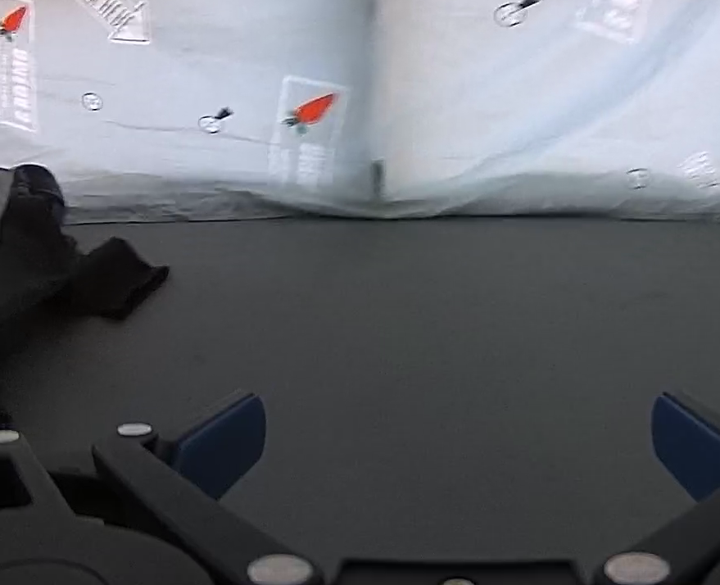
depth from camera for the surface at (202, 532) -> 68 mm
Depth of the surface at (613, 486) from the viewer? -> 441 mm
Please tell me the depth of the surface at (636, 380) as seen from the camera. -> 531 mm
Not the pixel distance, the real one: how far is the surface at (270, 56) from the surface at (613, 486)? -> 606 mm
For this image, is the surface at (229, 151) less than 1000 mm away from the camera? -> yes
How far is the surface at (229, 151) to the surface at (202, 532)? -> 782 mm
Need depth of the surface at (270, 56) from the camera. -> 712 mm
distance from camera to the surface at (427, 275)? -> 705 mm
